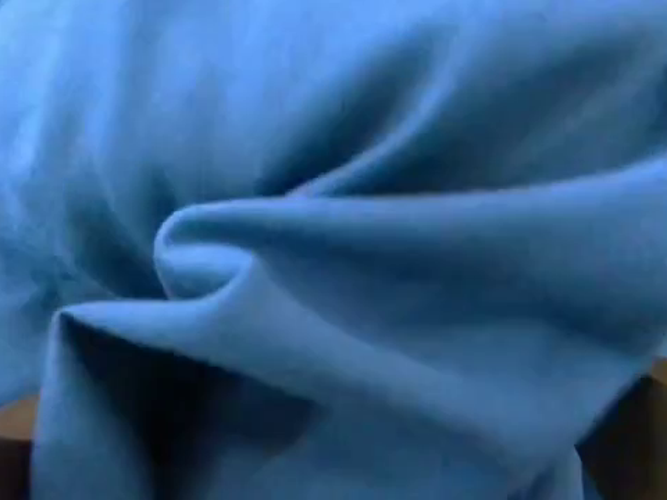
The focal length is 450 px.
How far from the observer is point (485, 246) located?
0.059 metres

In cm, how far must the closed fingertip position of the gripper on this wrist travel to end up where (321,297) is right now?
4.9

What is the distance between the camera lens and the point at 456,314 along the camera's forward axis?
63 millimetres

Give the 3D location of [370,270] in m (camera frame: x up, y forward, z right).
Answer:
(-0.003, 0.062, 0.005)

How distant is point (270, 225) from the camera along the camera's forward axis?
63 millimetres

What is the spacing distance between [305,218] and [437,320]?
2.3cm

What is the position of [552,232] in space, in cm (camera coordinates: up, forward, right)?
(0.2, 5.7, 2.8)

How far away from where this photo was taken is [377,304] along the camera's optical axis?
6.3 cm

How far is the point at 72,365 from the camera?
0.061 metres

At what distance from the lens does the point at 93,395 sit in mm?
64

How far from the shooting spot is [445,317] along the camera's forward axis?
0.063 metres

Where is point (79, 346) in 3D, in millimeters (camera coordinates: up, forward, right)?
(-13, 62, -35)

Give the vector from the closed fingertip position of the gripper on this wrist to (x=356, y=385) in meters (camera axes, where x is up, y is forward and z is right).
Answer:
(0.002, -0.050, -0.007)

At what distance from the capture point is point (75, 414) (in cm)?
6.0

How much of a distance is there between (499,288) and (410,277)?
0.012 m

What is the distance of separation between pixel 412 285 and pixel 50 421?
5.0 centimetres

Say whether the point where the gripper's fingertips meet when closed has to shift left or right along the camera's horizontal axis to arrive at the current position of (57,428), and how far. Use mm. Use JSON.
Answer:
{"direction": "left", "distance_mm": 46}

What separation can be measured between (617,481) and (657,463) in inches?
0.45

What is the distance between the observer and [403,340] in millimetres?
63

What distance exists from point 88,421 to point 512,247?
6.2 centimetres
